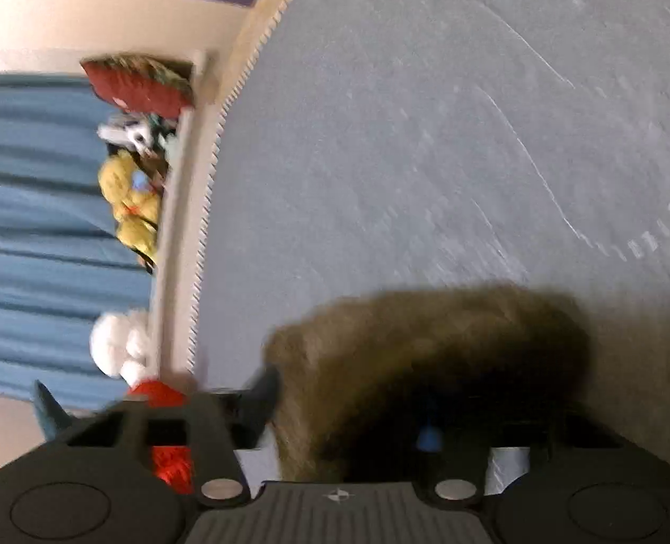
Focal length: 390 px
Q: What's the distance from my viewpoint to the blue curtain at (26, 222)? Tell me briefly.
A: Looks like 148.3 cm.
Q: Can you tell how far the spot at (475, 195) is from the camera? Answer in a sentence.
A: The camera is 13.5 cm from the spot at (475, 195).
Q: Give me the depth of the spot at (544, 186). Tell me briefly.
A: 10.7 cm, roughly.
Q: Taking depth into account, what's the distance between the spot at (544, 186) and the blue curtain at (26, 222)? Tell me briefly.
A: About 209.4 cm.
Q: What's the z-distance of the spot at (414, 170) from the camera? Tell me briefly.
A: Somewhere near 17.0 cm.
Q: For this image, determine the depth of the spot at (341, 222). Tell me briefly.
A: Estimated at 23.2 cm.
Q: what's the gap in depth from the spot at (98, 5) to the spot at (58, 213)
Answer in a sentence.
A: That's about 61.5 cm.
